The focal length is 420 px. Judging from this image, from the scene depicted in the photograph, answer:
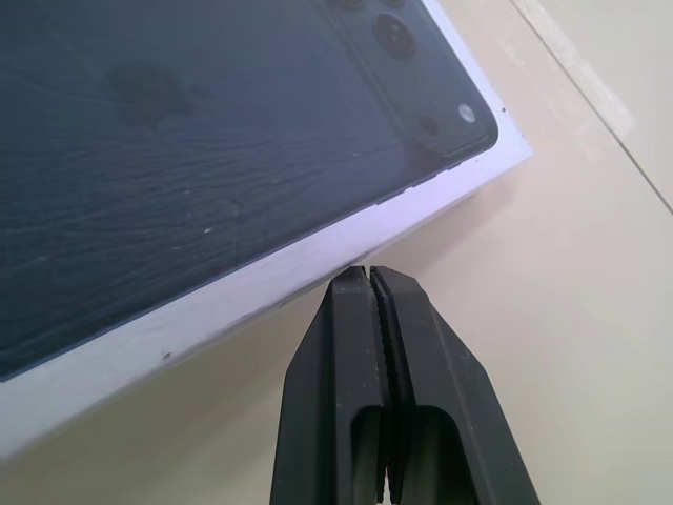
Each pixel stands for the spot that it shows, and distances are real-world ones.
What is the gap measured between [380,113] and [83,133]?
0.070 m

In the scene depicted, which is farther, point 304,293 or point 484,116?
point 484,116

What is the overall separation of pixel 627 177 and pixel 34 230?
267mm

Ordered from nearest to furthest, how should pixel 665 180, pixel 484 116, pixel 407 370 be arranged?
1. pixel 407 370
2. pixel 484 116
3. pixel 665 180

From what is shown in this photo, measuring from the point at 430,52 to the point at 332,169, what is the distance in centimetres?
6.3

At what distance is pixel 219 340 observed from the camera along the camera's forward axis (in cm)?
7.9

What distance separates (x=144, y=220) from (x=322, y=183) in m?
0.038

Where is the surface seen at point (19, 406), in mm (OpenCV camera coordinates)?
(-49, 24, 64)

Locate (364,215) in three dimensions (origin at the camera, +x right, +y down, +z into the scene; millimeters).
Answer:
(8, -9, 98)

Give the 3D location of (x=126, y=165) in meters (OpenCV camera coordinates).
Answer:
(-0.039, -0.016, 0.078)

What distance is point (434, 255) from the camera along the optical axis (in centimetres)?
15.5

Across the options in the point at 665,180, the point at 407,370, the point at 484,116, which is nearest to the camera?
the point at 407,370

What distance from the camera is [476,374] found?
2.61 inches

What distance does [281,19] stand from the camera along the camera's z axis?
0.344 feet

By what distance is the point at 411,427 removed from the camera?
0.059m

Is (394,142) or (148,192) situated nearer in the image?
(148,192)

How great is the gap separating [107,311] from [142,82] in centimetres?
4.7

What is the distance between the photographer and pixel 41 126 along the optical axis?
0.074 meters

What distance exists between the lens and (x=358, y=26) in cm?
11.7

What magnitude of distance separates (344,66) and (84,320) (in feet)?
0.280

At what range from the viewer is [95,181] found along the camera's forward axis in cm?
7.5

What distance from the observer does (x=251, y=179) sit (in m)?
0.087

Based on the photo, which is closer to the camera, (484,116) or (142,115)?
(142,115)
